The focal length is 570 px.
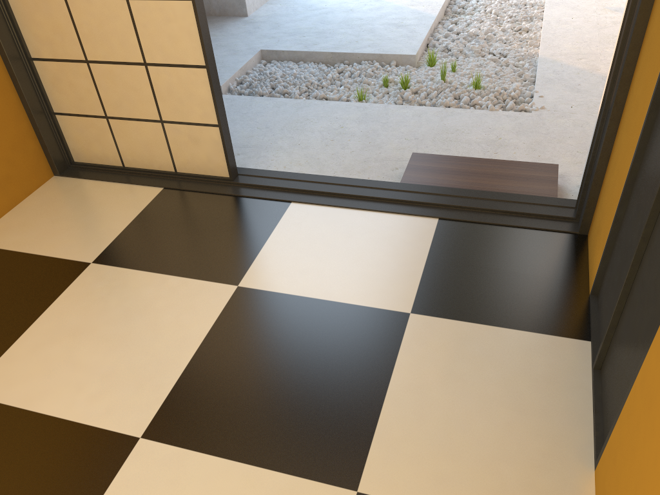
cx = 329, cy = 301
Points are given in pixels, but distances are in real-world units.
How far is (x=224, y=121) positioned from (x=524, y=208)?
1.36 meters

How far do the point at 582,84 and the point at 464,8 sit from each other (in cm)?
198

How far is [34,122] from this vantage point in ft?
8.93

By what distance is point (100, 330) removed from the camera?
2033 millimetres

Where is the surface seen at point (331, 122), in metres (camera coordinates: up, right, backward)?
(1.09, 0.01, -3.46)

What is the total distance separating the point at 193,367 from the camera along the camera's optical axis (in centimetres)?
187

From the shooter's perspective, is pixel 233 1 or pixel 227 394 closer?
pixel 227 394

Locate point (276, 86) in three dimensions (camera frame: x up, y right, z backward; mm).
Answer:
(1477, -370, -3917)

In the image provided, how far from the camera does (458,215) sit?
7.84ft

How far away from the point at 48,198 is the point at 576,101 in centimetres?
301

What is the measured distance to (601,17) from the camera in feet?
14.8

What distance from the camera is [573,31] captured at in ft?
14.2

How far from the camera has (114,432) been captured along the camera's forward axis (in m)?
1.70

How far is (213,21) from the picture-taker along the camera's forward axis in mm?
4975

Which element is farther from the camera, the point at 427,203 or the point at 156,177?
the point at 156,177

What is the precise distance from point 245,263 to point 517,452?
1242mm

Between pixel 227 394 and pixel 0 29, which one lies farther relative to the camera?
pixel 0 29

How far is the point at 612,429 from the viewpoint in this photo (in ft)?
4.51

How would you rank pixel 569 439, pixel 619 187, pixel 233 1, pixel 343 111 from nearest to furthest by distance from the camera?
pixel 569 439, pixel 619 187, pixel 343 111, pixel 233 1

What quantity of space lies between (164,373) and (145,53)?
142 cm

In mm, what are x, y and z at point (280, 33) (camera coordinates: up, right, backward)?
(2169, -399, -4604)

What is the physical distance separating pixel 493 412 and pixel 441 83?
9.02 feet

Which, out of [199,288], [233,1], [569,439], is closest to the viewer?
[569,439]
